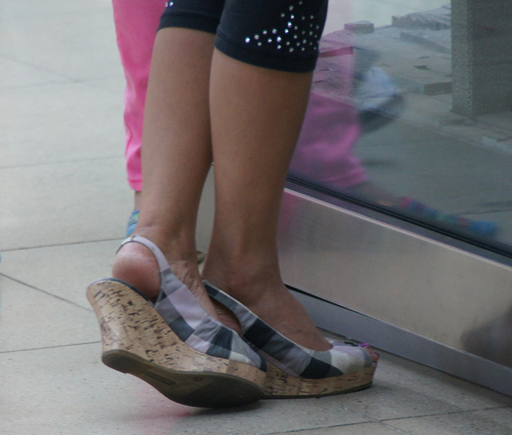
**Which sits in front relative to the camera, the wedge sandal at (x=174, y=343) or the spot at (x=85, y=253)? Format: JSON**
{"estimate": "wedge sandal at (x=174, y=343)"}

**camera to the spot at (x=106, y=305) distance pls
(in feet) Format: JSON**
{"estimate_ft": 4.6}

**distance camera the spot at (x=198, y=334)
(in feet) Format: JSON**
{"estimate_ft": 4.7}

